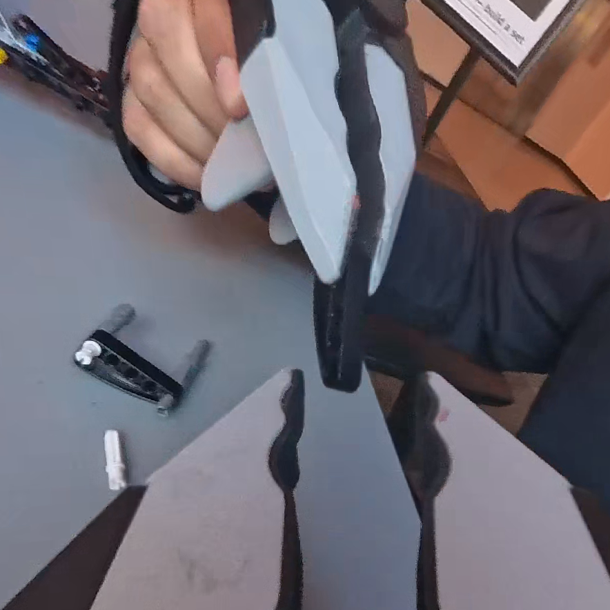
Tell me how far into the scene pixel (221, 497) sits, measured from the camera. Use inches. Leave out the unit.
3.5
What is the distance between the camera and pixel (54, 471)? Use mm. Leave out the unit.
181
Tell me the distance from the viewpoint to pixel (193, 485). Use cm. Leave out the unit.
9.1
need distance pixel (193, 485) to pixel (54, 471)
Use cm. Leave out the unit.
11.2
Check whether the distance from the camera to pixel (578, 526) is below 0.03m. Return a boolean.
False
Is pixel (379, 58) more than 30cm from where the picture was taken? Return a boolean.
False
